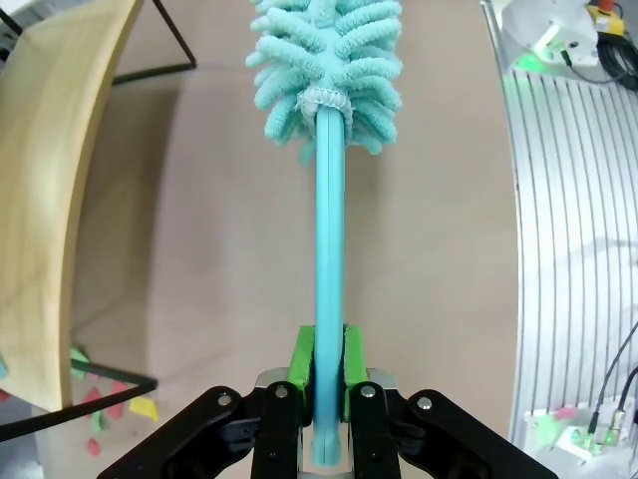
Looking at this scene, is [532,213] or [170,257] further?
[532,213]

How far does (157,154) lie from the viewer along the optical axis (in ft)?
1.332

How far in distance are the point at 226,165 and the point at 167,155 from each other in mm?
82

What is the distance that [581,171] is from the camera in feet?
1.663

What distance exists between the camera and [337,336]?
12.2cm

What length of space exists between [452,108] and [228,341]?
364 mm

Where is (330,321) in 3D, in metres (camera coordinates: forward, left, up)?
(0.121, -0.002, -0.026)

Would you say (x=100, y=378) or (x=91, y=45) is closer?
(x=91, y=45)

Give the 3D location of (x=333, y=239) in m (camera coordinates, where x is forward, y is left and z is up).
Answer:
(0.120, -0.003, 0.002)

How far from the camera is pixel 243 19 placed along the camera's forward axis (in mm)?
432

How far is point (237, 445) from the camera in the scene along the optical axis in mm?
99

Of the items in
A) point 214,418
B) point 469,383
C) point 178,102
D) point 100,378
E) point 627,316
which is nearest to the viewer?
point 214,418

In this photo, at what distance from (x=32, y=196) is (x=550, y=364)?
2.219 feet

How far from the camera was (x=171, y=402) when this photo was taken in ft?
1.170

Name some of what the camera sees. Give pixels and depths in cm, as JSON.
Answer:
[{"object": "duster", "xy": [329, 60], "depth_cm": 11.5}]

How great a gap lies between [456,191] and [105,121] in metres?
0.468

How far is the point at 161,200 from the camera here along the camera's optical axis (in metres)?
0.395

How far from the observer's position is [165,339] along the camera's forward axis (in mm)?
369
